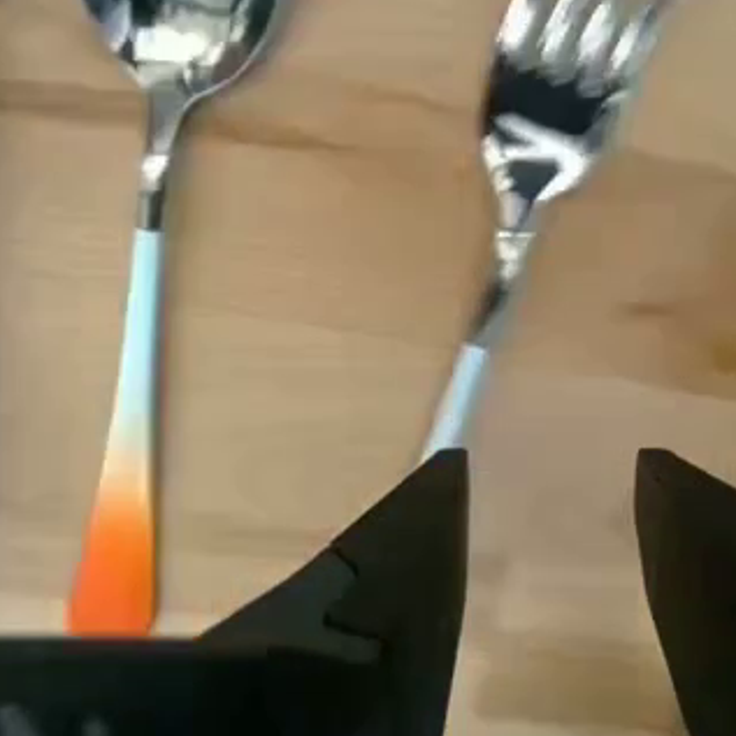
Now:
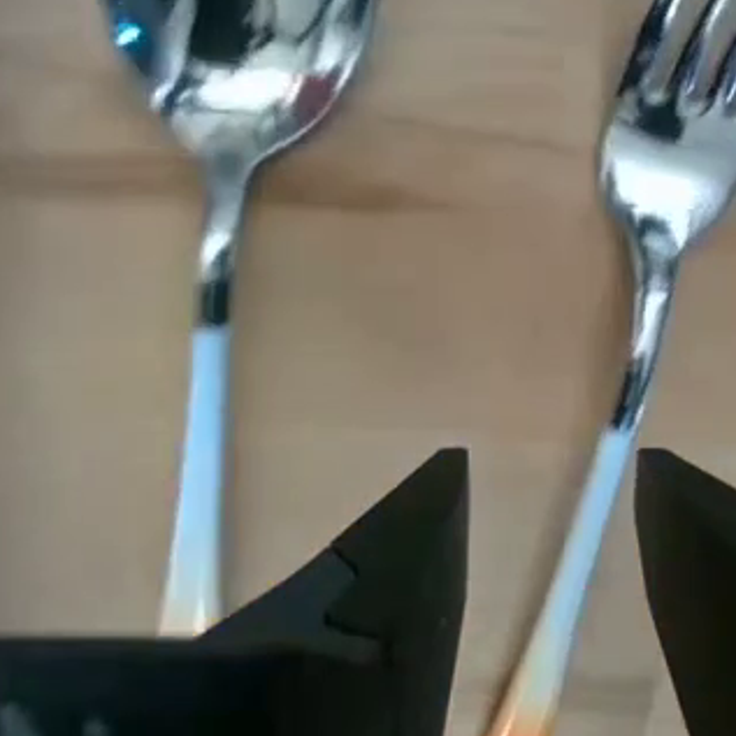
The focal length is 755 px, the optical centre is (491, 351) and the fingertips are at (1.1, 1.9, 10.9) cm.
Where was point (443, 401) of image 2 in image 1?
[338, 307]
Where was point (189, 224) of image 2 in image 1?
[137, 146]
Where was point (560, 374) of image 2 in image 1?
[439, 295]
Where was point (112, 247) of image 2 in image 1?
[76, 159]
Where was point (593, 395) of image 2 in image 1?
[463, 314]
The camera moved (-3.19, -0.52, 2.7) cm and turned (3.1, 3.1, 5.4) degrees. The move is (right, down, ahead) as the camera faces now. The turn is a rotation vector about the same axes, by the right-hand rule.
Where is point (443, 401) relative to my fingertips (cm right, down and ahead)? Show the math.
Same point in image 1: (338, 307)
Lens distortion: small
Corrected for the turn = (338, 307) rotated by (-3.1, -3.1, -5.4) degrees = (294, 364)
Parallax in x = 294 - 443 = -149 px
Pixels from centre = 294 - 491 = -197 px
Depth = (focal length * move right - pixels from centre * move ahead) / parallax = (755 * (-3.19) - (-197) * 2.7) / (-149) = (-2408.45 - (-531.9)) / (-149) = -1876.55 / (-149) = 12.6 cm
Right of the camera = (x - centre x) * depth / focal length = (443 - 491) * 12.6 / 755 = -0.8 cm
Down from the camera = (y - centre y) * depth / focal length = (401 - 351) * 12.6 / 755 = 0.8 cm
From the fingertips = (right, down, depth) - fingertips = (-0.8, 0.8, 12.6) - (1.1, 1.9, 10.9) = (-1.9, -1.1, 1.7) cm
If I closed now, would that point be between the fingertips? no
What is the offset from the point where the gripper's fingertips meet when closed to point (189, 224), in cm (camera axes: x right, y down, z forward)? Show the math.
Same point in image 1: (137, 146)
Lens distortion: small
Corrected for the turn = (137, 146) rotated by (-3.1, -3.1, -5.4) degrees = (74, 221)
Parallax in x = 74 - 189 = -115 px
Pixels from centre = 74 - 491 = -417 px
Depth = (focal length * move right - pixels from centre * move ahead) / parallax = (755 * (-3.19) - (-417) * 2.7) / (-115) = (-2408.45 - (-1125.9)) / (-115) = -1282.55 / (-115) = 11.2 cm
Right of the camera = (x - centre x) * depth / focal length = (189 - 491) * 11.2 / 755 = -4.5 cm
Down from the camera = (y - centre y) * depth / focal length = (224 - 351) * 11.2 / 755 = -1.9 cm
From the fingertips = (right, down, depth) - fingertips = (-4.5, -1.9, 11.2) - (1.1, 1.9, 10.9) = (-5.6, -3.8, 0.3) cm
If I closed now, would that point be between the fingertips? no
